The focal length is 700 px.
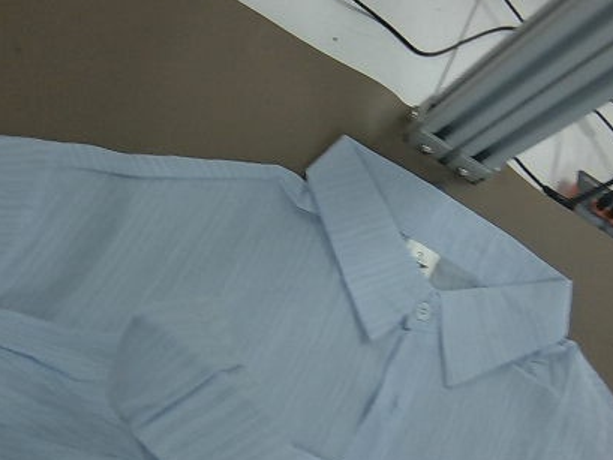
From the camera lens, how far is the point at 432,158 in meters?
0.501

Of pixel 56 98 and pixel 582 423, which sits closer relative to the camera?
pixel 56 98

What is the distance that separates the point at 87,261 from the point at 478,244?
266 mm

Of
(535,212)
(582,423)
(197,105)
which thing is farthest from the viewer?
(535,212)

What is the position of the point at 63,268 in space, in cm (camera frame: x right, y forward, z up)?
(-13.9, 39.4, -2.2)

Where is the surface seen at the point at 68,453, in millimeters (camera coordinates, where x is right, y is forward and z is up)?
(-128, 365, -120)

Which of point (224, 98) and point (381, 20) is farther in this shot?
point (381, 20)

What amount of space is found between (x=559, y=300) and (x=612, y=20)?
22.1 centimetres

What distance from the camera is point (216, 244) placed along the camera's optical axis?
430 mm

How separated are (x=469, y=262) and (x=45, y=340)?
0.931ft

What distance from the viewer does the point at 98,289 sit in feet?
1.304

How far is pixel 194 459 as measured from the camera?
0.660 feet

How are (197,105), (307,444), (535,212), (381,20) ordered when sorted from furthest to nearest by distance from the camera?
(381,20)
(535,212)
(197,105)
(307,444)

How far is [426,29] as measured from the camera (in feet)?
2.226

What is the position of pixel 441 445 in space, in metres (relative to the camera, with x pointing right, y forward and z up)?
(0.087, 0.447, -0.139)

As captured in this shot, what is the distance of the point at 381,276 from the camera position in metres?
0.463

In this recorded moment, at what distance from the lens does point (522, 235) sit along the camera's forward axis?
51.5cm

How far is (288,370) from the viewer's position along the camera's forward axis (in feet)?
1.392

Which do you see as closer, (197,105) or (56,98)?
(56,98)

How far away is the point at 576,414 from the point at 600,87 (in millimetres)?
232

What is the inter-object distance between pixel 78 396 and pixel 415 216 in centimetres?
24.8

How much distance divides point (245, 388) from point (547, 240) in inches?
14.40

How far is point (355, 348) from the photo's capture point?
1.458 feet
